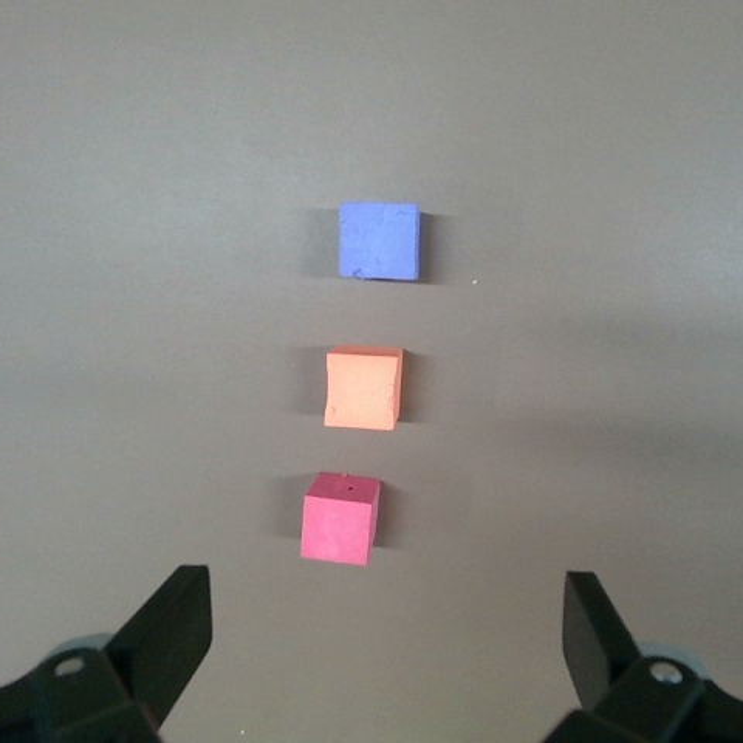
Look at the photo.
Q1. Let's figure out how wide the pinkish-red cube at (339, 520) is. Give it in m. Tell me briefly.
A1. 0.066 m

Q2. Could you tell me how far apart the purple cube at (380, 240) and the orange block at (364, 387) really are? Give it in m. Tell me briefly.
A2. About 0.120 m.

